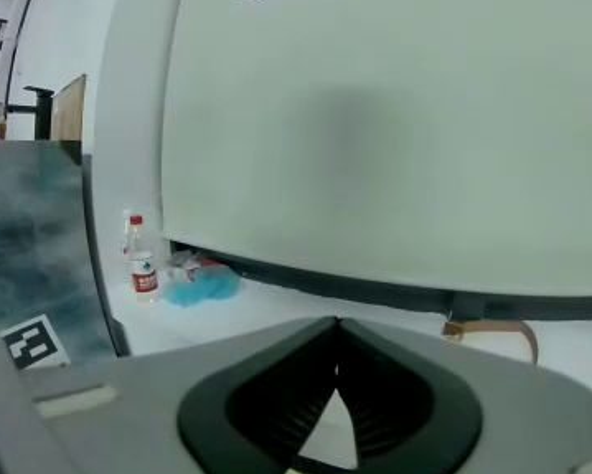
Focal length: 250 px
**which of point x=551, y=314 and point x=535, y=101 does the camera see from farther away**
point x=551, y=314

**which of point x=414, y=38 and point x=507, y=298 does the camera see from farther away**
point x=507, y=298

**which of point x=150, y=185 and point x=531, y=42 does the camera see from farther away**
point x=150, y=185

**What's the depth to point x=371, y=261, in mm? Roughly is fine. Digits only.**
511

**How far off is point x=150, y=185 from point x=371, y=261, in mm? Roughly is fine. Digits only.**
690

**Find the distance between point x=414, y=38 and point x=531, y=42. In mm, please. Roughly is fine. Digits only.**
239

**How far are point x=535, y=101 and point x=551, y=314 from each other, in mm? Roughly is fine. Digits only.**
517

